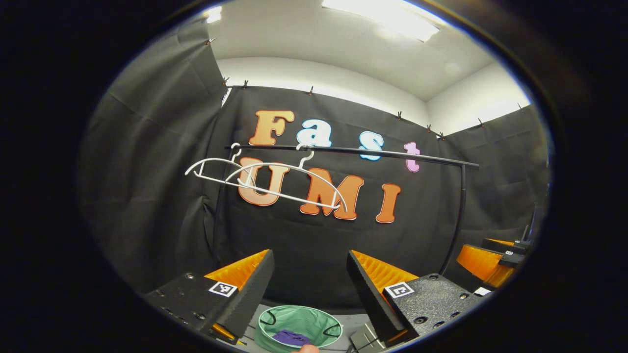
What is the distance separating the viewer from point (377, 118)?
1089 millimetres

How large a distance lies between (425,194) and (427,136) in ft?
2.06

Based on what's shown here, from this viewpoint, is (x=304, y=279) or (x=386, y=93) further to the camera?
(x=386, y=93)

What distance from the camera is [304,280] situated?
85.1cm

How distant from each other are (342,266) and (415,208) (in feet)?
2.35

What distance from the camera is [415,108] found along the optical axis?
1.99 metres

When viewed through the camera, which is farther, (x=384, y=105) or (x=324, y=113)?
(x=384, y=105)

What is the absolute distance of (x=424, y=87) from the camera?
1.78 metres

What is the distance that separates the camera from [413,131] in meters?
1.11

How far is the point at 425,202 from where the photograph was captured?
99.6 cm

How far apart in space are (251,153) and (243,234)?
1.932 feet

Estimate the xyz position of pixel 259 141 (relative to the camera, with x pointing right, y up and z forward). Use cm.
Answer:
(-34.4, 27.1, 94.6)

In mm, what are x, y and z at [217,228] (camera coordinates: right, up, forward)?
(-618, -369, 832)

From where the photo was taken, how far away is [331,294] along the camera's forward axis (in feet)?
2.75

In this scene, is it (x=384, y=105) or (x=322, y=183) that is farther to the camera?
(x=384, y=105)

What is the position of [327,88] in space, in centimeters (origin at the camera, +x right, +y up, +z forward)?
(19.3, 137.4, 179.9)

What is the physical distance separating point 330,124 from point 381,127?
1.374 feet

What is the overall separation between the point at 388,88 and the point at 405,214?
227.6 cm

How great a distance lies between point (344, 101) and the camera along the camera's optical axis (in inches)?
43.02

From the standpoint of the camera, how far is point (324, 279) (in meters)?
0.86

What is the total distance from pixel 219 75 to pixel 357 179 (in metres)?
1.29
